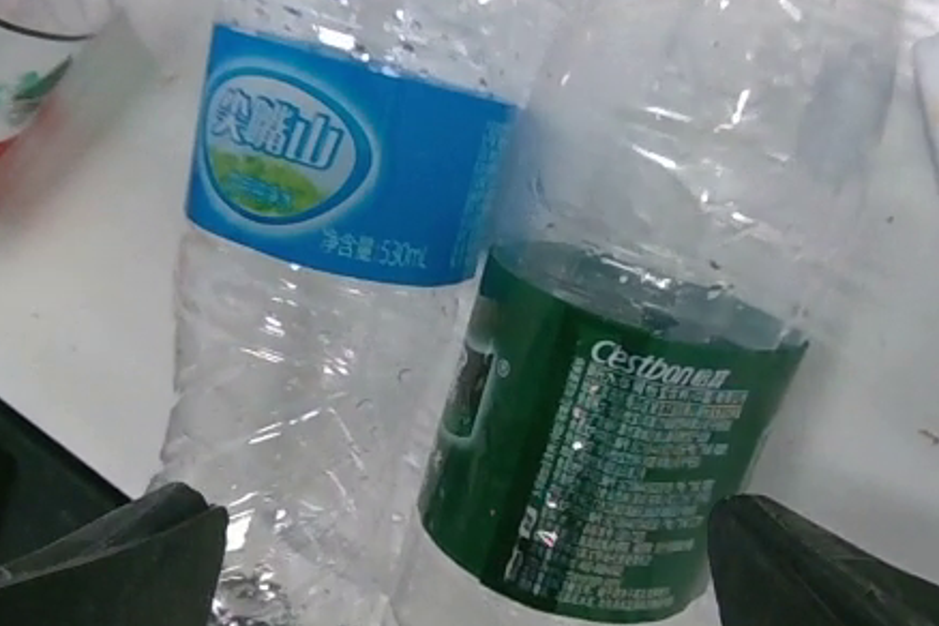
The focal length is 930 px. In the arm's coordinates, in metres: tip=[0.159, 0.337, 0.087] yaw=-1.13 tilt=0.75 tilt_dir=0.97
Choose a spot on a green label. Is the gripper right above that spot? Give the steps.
Green label: pixel (614, 399)
Spot straight below the gripper: (506, 476)
Gap right in the picture: about 0.018 m
Gap up in the picture: about 0.016 m
Picture right, in the arm's axes = (cos(yaw), sin(yaw)) = (cos(-1.13), sin(-1.13)) = (0.427, -0.904)
Picture up, in the arm's axes = (-sin(yaw), cos(yaw)) = (0.904, 0.427)
Move = gap right * picture right + gap up * picture up = 0.018 * (0.427, -0.904) + 0.016 * (0.904, 0.427) = (0.022, -0.009) m
Target = tip + move = (0.159, 0.337) + (0.022, -0.009) = (0.181, 0.328) m
Length of the move = sqrt(0.022^2 + (-0.009)^2) = 0.024 m
Lined up (within 0.02 m)? 0.024 >= 0.02, so no
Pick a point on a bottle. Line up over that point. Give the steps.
Bottle: pixel (708, 106)
Spot straight below the gripper: (506, 476)
Gap right in the picture: about 0.028 m
Gap up in the picture: about 0.063 m
Picture right, in the arm's axes = (cos(yaw), sin(yaw)) = (cos(-1.13), sin(-1.13)) = (0.427, -0.904)
Picture up, in the arm's axes = (-sin(yaw), cos(yaw)) = (0.904, 0.427)
Move = gap right * picture right + gap up * picture up = 0.028 * (0.427, -0.904) + 0.063 * (0.904, 0.427) = (0.069, 0.002) m
Target = tip + move = (0.159, 0.337) + (0.069, 0.002) = (0.228, 0.339) m
Length of the move = sqrt(0.069^2 + 0.002^2) = 0.069 m
Lined up to begin with (within 0.02 m)? 0.069 >= 0.02, so no
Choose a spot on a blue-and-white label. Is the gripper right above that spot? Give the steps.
Blue-and-white label: pixel (348, 153)
Spot straight below the gripper: (506, 476)
Gap right in the picture: about -0.035 m
Gap up in the picture: about 0.055 m
Picture right, in the arm's axes = (cos(yaw), sin(yaw)) = (cos(-1.13), sin(-1.13)) = (0.427, -0.904)
Picture up, in the arm's axes = (-sin(yaw), cos(yaw)) = (0.904, 0.427)
Move = gap right * picture right + gap up * picture up = -0.035 * (0.427, -0.904) + 0.055 * (0.904, 0.427) = (0.035, 0.055) m
Target = tip + move = (0.159, 0.337) + (0.035, 0.055) = (0.194, 0.392) m
Length of the move = sqrt(0.035^2 + 0.055^2) = 0.065 m
Lined up (within 0.02 m)? 0.065 >= 0.02, so no
